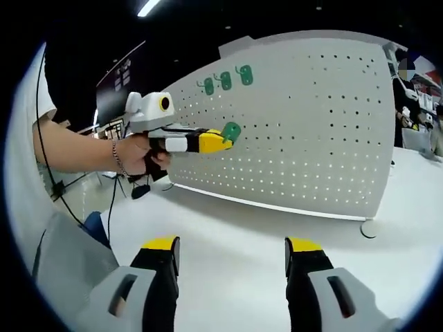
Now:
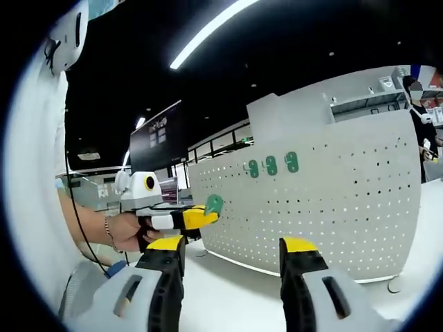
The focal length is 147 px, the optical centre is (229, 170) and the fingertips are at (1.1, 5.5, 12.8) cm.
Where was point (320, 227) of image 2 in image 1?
[291, 156]
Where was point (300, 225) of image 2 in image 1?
[270, 153]
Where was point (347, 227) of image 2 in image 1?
[318, 158]
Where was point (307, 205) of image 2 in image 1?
[277, 130]
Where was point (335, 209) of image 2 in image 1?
[306, 138]
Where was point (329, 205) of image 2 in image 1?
[299, 132]
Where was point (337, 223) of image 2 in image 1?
[308, 152]
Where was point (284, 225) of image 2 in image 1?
[253, 153]
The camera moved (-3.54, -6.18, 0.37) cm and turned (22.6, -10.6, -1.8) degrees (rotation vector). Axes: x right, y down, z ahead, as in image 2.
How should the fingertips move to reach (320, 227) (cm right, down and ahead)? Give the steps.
In image 1: (291, 156)
Lens distortion: too large to triangulate
Depth: about 25.1 cm
Right of the camera: about 19.1 cm
Down from the camera: about 12.1 cm
From the fingertips = (right, down, depth) - fingertips = (19.1, 12.1, 25.1) - (1.1, 5.5, 12.8) = (18.0, 6.6, 12.3) cm
Between the fingers? no
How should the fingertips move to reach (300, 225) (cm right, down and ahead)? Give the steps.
In image 1: (270, 153)
Lens distortion: too large to triangulate
Depth: about 28.3 cm
Right of the camera: about 15.8 cm
Down from the camera: about 12.4 cm
From the fingertips = (right, down, depth) - fingertips = (15.8, 12.4, 28.3) - (1.1, 5.5, 12.8) = (14.7, 6.9, 15.5) cm
Between the fingers? no
